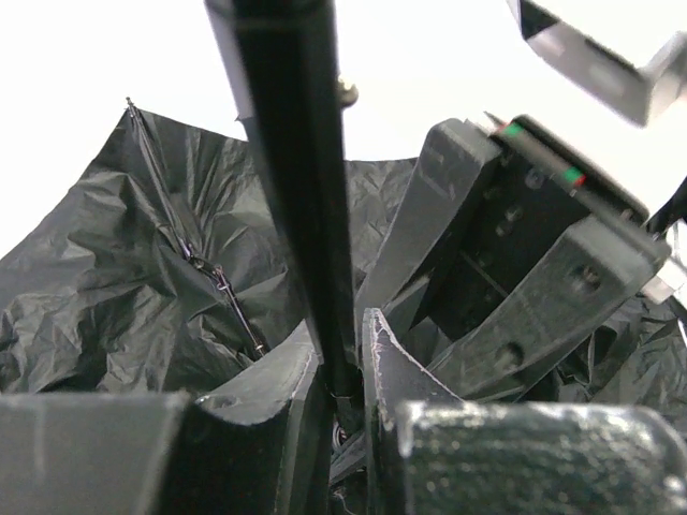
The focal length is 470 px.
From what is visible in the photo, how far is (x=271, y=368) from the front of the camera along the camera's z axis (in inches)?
3.64

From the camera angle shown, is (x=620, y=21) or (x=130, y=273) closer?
(x=620, y=21)

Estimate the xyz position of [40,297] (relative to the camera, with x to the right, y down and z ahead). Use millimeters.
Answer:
(-208, 28, 327)

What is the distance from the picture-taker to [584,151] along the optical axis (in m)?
0.132

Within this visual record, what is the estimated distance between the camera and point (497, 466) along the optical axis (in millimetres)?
30

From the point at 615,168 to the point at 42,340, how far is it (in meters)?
0.344

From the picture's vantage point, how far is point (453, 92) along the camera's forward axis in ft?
2.205

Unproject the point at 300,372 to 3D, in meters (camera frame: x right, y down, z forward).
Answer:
(-0.008, 0.022, 0.089)

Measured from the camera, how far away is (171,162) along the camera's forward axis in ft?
1.344

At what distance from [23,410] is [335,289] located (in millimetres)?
42

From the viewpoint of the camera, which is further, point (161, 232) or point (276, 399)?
point (161, 232)

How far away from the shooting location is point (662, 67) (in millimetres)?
93

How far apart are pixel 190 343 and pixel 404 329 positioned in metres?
0.221

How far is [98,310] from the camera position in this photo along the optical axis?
0.343 meters

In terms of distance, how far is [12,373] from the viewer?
301mm

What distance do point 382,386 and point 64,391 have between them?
0.303 meters

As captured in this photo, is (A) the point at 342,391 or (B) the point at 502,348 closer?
(A) the point at 342,391
